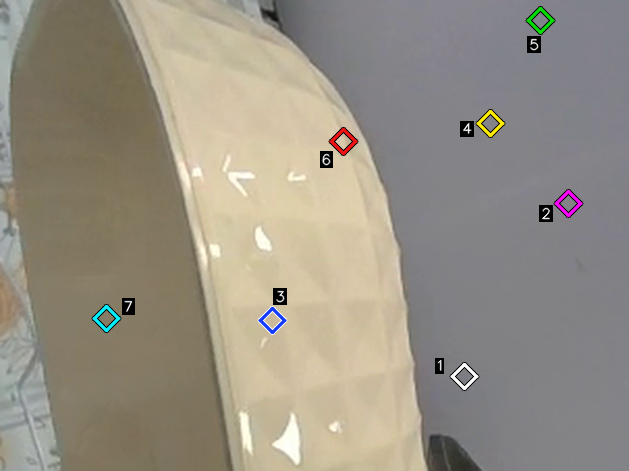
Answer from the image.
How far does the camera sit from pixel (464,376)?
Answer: 53.8 cm
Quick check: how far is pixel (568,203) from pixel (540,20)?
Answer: 11.4 cm
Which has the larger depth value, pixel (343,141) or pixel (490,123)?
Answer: Pixel (490,123)
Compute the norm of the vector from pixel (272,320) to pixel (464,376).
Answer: 47.6 cm
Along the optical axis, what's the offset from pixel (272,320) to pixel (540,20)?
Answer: 42.7 cm
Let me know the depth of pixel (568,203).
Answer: 49.3 cm
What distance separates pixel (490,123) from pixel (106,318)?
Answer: 37.8 cm
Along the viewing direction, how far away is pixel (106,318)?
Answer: 20.1 cm
